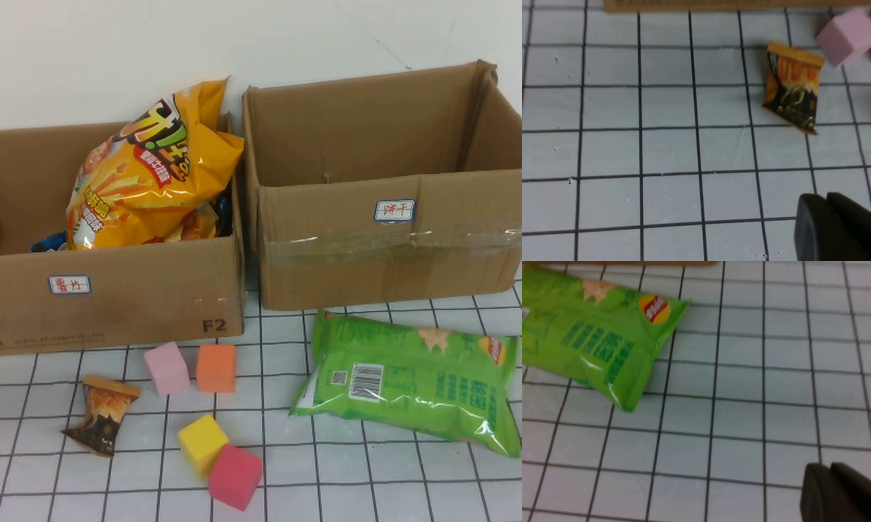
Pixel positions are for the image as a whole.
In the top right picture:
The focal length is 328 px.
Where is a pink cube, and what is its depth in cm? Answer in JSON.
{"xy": [844, 33], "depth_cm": 29.3}
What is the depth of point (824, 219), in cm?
9.2
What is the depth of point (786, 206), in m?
0.274
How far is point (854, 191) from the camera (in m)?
0.284
